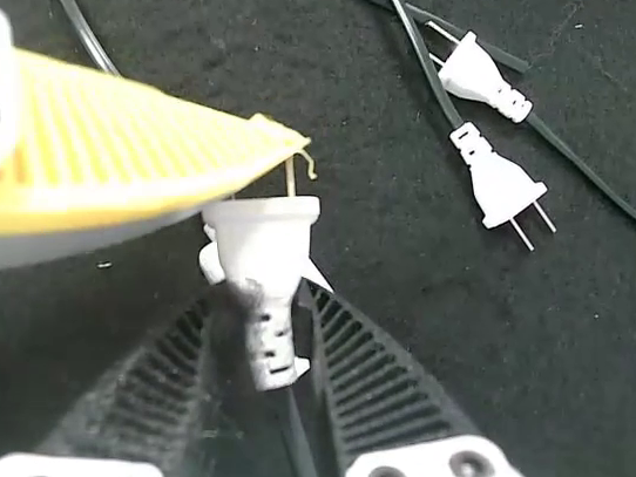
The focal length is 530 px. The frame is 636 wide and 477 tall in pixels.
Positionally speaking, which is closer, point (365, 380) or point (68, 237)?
point (68, 237)

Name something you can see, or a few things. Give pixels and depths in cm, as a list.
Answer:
- white plug (261, 233): 10.8 cm

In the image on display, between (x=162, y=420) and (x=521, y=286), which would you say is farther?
(x=521, y=286)

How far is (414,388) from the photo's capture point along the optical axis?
95 millimetres

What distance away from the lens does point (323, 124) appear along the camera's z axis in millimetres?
197

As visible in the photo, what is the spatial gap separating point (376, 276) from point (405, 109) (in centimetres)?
6.7

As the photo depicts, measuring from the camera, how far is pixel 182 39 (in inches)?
7.56

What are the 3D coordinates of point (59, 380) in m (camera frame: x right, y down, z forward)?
(-0.078, 0.043, 0.161)

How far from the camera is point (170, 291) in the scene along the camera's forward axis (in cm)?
17.3

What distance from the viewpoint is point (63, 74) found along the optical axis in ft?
0.24

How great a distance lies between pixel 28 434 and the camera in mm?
156

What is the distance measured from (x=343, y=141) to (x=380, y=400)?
0.405 ft

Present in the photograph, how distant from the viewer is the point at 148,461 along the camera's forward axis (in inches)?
3.12

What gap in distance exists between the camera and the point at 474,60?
0.20 metres

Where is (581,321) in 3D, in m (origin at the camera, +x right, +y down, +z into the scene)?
(0.098, 0.031, 0.203)

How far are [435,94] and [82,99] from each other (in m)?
0.15

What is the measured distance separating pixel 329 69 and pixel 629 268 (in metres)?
0.14

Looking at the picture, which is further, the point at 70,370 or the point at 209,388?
the point at 70,370
